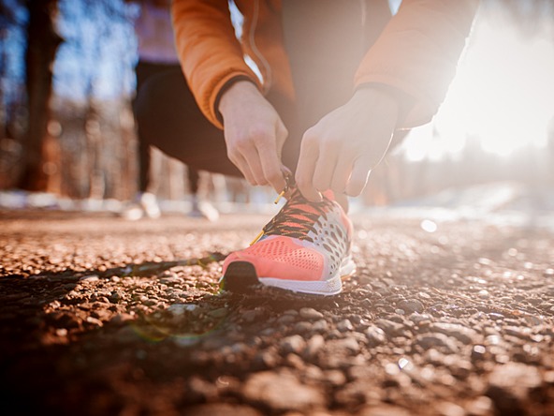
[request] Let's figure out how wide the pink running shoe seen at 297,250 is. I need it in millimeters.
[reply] Probably around 103 mm.
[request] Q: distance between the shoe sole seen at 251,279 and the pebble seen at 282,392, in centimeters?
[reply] Roughly 15.5 cm.
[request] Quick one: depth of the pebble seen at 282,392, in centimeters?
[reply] Roughly 25.4 cm from the viewpoint.
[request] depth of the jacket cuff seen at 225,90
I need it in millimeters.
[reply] Somewhere near 492 mm.
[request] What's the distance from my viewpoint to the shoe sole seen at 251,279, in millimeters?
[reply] Somewhere near 398 mm.
